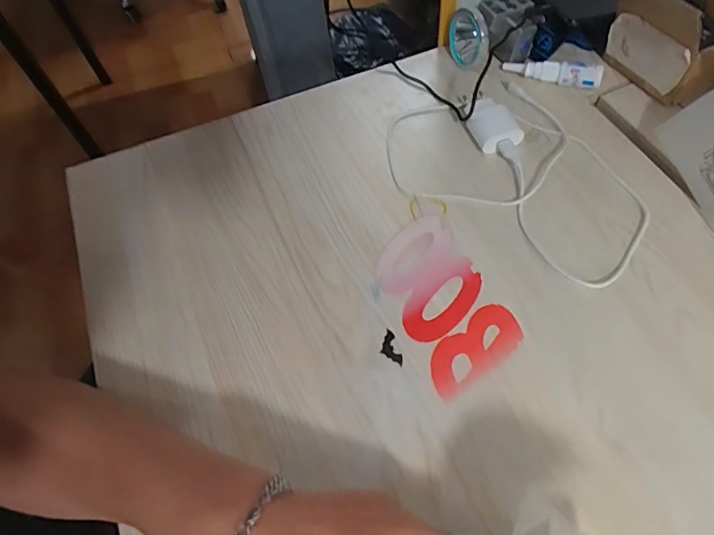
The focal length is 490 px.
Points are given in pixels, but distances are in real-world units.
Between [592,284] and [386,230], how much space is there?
0.177 meters

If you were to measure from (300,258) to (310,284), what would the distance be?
0.025 m

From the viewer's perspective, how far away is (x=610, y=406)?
1.097 feet

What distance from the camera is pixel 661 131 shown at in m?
0.442

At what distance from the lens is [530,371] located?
351mm

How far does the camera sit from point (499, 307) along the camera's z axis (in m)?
0.380

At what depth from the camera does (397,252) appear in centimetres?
41.2

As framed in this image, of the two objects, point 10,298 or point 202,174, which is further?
point 10,298

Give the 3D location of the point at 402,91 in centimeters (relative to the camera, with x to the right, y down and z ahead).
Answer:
(5.1, -19.3, 53.1)

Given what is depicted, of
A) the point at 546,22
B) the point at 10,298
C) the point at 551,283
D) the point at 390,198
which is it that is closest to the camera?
the point at 551,283

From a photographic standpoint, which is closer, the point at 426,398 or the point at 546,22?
the point at 426,398

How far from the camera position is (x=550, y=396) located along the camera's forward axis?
340 millimetres

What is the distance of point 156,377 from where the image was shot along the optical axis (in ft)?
1.237

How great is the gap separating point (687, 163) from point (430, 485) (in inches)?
14.16

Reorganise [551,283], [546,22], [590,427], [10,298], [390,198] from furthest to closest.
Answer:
[10,298], [546,22], [390,198], [551,283], [590,427]

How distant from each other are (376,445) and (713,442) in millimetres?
231

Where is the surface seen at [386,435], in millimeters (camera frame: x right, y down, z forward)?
(21, 116, 336)

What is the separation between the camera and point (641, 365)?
13.63 inches

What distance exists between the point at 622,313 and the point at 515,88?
267mm

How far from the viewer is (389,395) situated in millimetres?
349

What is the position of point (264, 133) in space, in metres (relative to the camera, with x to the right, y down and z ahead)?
(-0.089, -0.131, 0.486)

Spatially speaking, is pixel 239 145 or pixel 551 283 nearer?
pixel 551 283

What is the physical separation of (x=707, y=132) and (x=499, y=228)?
20.8 centimetres
